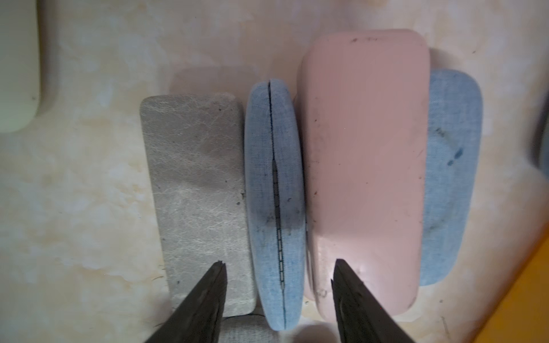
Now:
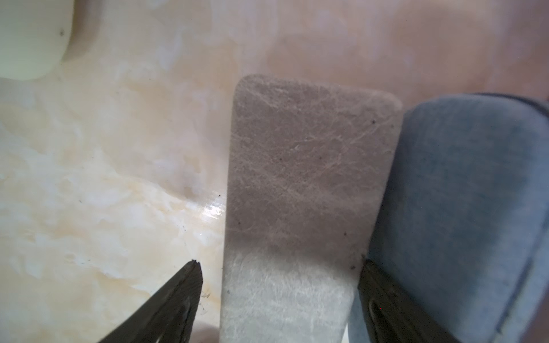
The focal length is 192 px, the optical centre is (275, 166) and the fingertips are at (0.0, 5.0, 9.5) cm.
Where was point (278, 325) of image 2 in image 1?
[203, 258]
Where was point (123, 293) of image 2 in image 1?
[102, 282]
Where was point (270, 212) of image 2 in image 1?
[176, 176]
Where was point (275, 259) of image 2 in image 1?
[188, 208]
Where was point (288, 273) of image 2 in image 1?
[198, 217]
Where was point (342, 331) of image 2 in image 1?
[247, 253]
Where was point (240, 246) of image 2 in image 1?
[163, 204]
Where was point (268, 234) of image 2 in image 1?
[179, 191]
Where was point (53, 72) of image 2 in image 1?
[31, 124]
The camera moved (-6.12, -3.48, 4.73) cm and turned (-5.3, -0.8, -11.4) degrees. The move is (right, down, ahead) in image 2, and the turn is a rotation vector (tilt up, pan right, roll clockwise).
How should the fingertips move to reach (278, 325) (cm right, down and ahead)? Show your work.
Match in image 1: (203, 258)
Lens distortion: small
Corrected for the turn = (203, 258) rotated by (5.3, 0.8, 11.4) degrees = (194, 222)
Disparity in y = 222 - 325 = -103 px
Pixels from centre = 222 - 166 = 56 px
Depth = (focal length × move down - pixels from centre × move ahead) / disparity = (192 × (-3.48) - 56 × 4.73) / (-103) = (-668.16 - 264.88) / (-103) = -933.04 / (-103) = 9.1 cm
Right of the camera ≈ 0.1 cm
Down from the camera ≈ 7.1 cm
Offset = (right, down, depth) - fingertips = (0.1, 7.1, 9.1) - (0.0, 5.0, 9.5) = (0.1, 2.1, -0.4) cm
Between the fingers? maybe
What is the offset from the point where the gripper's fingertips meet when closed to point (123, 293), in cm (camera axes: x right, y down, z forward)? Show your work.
Match in image 1: (102, 282)
Lens distortion: small
Corrected for the turn = (102, 282) rotated by (5.3, 0.8, 11.4) degrees = (97, 224)
Disparity in y = 224 - 293 = -69 px
Pixels from centre = 224 - 166 = 58 px
Depth = (focal length × move down - pixels from centre × move ahead) / disparity = (192 × (-3.48) - 58 × 4.73) / (-69) = (-668.16 - 274.34) / (-69) = -942.5 / (-69) = 13.7 cm
Right of the camera ≈ -10.9 cm
Down from the camera ≈ 8.6 cm
Offset = (right, down, depth) - fingertips = (-10.9, 8.6, 13.7) - (0.0, 5.0, 9.5) = (-10.9, 3.6, 4.2) cm
Between the fingers? no
